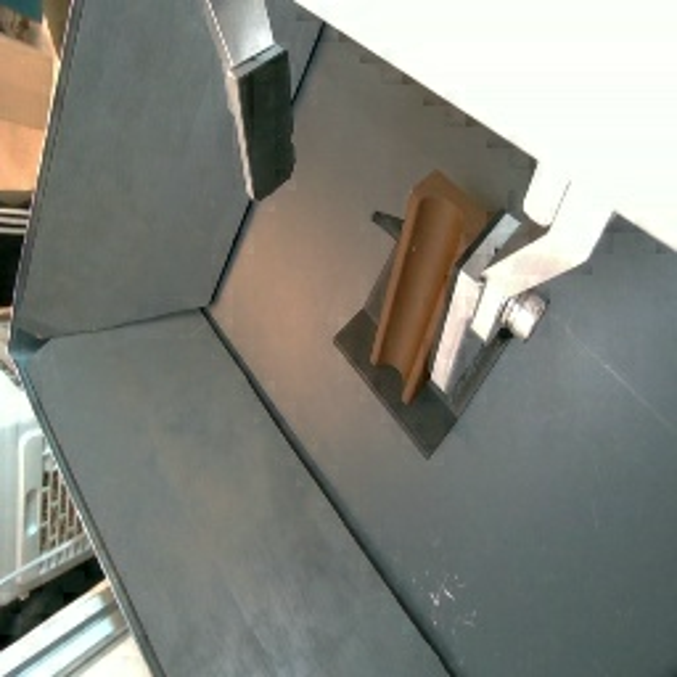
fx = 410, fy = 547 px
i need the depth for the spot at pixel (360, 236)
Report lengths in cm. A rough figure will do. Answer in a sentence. In this image, the depth of the spot at pixel (360, 236) is roughly 41 cm.
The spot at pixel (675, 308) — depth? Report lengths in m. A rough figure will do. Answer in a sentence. From where the picture was taken, the spot at pixel (675, 308) is about 0.29 m away.
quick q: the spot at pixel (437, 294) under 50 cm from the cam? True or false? True.
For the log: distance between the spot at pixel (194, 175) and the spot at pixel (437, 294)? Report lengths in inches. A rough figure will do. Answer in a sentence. The estimated distance from the spot at pixel (437, 294) to the spot at pixel (194, 175) is 12 in.
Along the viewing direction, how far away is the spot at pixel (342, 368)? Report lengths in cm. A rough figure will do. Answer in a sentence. The camera sees the spot at pixel (342, 368) at a depth of 43 cm.
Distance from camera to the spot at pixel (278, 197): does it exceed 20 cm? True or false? True.
